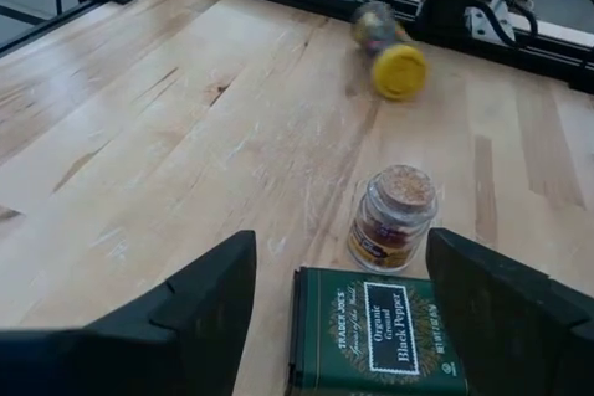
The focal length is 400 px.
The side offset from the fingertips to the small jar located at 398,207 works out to 3.8 cm right.
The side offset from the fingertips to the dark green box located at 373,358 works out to 1.9 cm right.
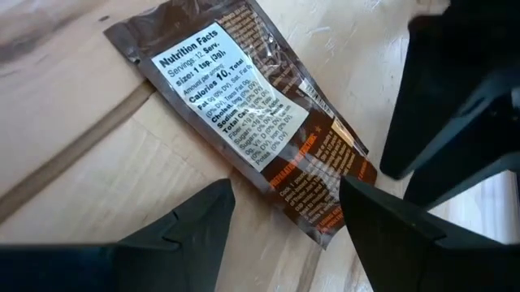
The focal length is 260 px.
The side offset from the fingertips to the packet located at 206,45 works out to 3.2 cm left.
